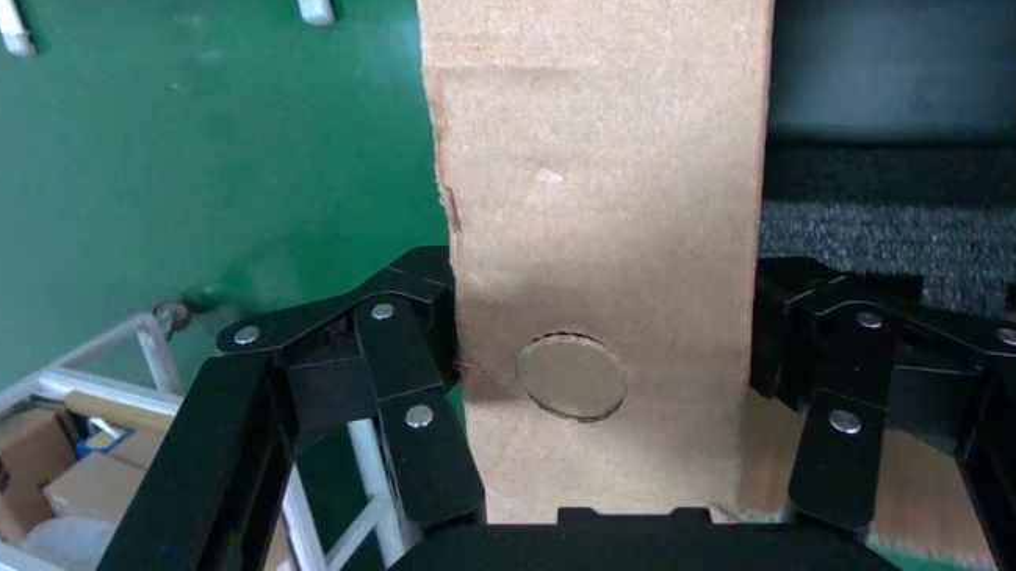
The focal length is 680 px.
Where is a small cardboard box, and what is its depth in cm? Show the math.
Position in the image: (598, 102)
Opposite edges: (435, 172), (760, 171)
Size in pixels = √((760 - 435)² + (172 - 171)²) = 325 px
Physical size ≈ 5.7 cm
Depth = focal length × physical size / size in pixels = 680 × 5.7 / 325 = 11.9 cm
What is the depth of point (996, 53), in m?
0.373
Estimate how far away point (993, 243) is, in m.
0.316
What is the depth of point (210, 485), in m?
0.086
